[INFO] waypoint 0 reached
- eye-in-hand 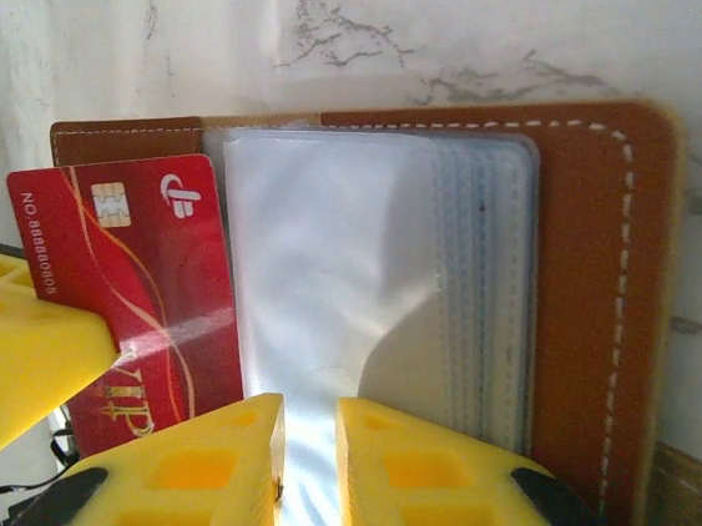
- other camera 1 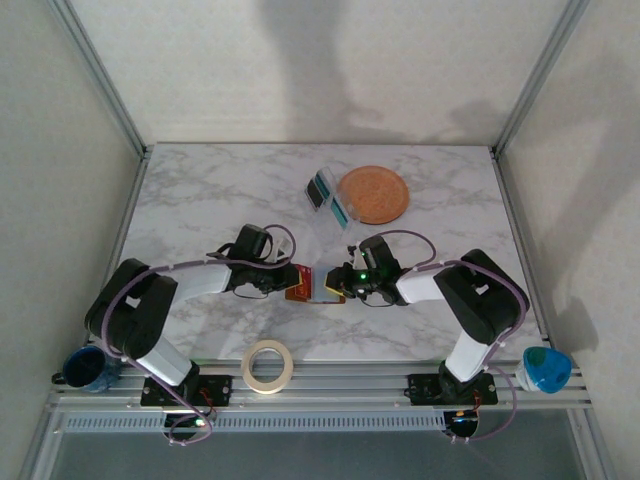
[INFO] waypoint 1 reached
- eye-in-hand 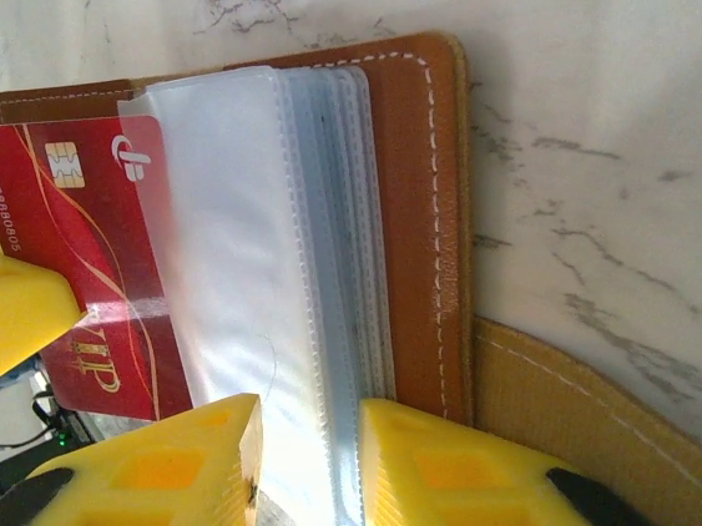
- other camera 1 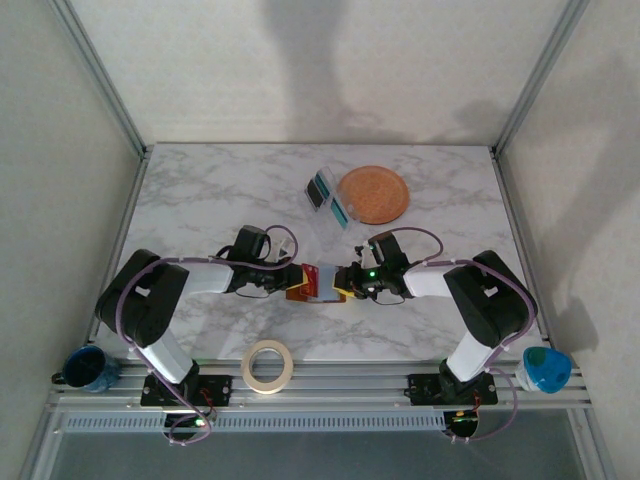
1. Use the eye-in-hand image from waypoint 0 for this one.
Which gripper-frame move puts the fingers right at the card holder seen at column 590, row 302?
Head 3.2 centimetres to the right, 4.0 centimetres up and 2.1 centimetres back.
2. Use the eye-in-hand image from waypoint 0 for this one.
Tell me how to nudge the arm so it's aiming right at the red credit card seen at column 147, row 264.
Needs 4.2 centimetres to the left and 1.2 centimetres up to point at the red credit card seen at column 147, row 264.
